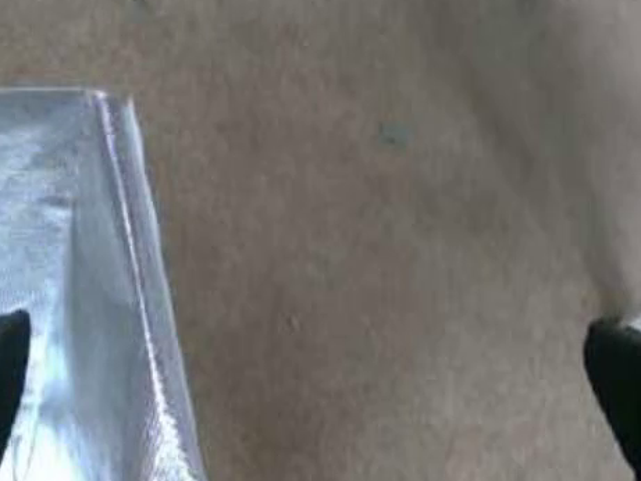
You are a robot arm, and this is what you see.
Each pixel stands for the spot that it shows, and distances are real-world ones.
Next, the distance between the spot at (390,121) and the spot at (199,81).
21.9 centimeters
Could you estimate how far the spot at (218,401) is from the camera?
50.4 centimeters
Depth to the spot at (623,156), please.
95.0 centimeters
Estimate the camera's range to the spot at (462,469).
58.2 centimeters
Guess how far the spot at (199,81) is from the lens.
66.0 centimeters
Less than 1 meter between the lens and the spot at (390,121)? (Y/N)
Y
